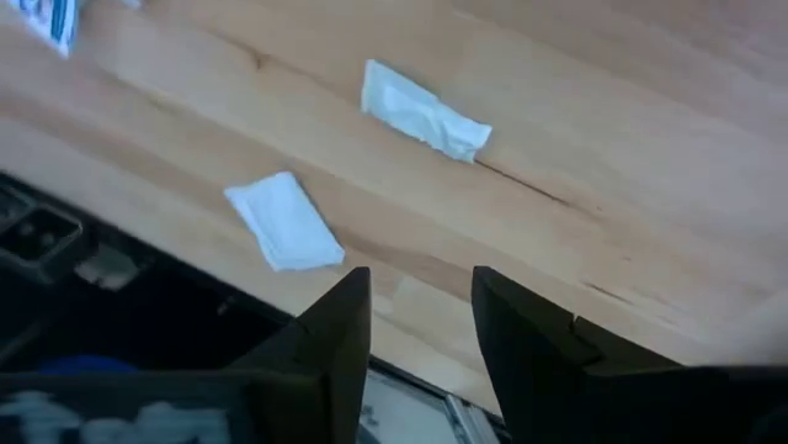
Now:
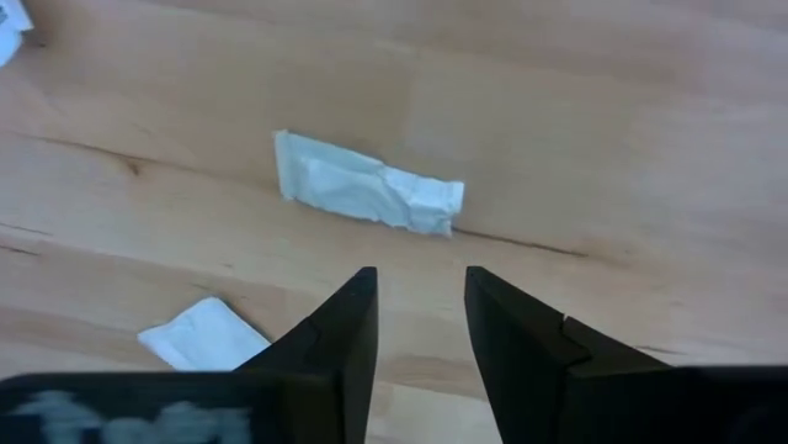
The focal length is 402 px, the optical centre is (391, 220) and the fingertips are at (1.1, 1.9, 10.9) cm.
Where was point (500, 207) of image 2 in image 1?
[513, 151]
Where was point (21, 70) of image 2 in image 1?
out of view
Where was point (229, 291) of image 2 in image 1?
[302, 171]
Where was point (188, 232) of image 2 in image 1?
[284, 119]
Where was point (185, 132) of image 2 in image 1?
[303, 44]
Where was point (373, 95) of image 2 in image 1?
[443, 47]
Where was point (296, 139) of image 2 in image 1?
[380, 68]
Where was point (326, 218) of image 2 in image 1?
[387, 131]
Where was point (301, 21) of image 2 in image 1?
out of view
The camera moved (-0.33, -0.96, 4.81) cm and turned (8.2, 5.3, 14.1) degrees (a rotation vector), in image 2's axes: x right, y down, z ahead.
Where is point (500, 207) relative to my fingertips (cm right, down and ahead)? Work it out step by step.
Match in image 1: (513, 151)
Lens distortion: small
With the camera's turn undone = (513, 151) rotated by (-8.2, -5.3, -14.1) degrees = (459, 188)
Parallax in x = 459 − 500 = -41 px
Pixels from centre = 459 − 391 = 68 px
Depth = (focal length × move right − pixels from centre × move ahead) ÷ parallax = (402 × (-0.33) − 68 × 4.81) ÷ (-41) = (-132.66 − 327.08) ÷ (-41) = -459.74 ÷ (-41) = 11.2 cm
Right of the camera = (x − centre x) × depth ÷ focal length = (500 − 391) × 11.2 ÷ 402 = 3.0 cm
Down from the camera = (y − centre y) × depth ÷ focal length = (207 − 220) × 11.2 ÷ 402 = -0.4 cm
Offset = (right, down, depth) − fingertips = (3.0, -0.4, 11.2) − (1.1, 1.9, 10.9) = (1.9, -2.3, 0.3) cm
Would closing now pinch that exact spot? no
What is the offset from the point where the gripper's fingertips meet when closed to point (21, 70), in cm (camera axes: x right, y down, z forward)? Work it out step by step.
Match in image 1: out of view, so can't triangulate
Estimated depth ≈ 11.7 cm
Right of the camera = (x − centre x) × depth ÷ focal length = (21 − 391) × 11.7 ÷ 402 = -10.8 cm
Down from the camera = (y − centre y) × depth ÷ focal length = (70 − 220) × 11.7 ÷ 402 = -4.4 cm
Offset = (right, down, depth) − fingertips = (-10.8, -4.4, 11.7) − (1.1, 1.9, 10.9) = (-11.9, -6.3, 0.8) cm
Would closing now pinch that exact spot? no
